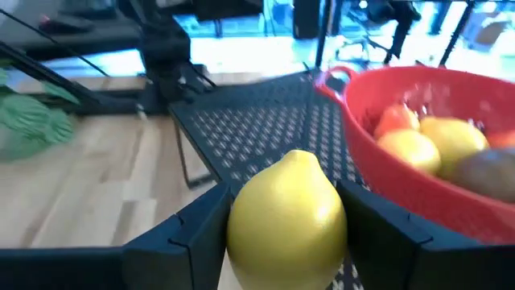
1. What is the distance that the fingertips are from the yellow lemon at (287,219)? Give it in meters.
Around 0.031 m
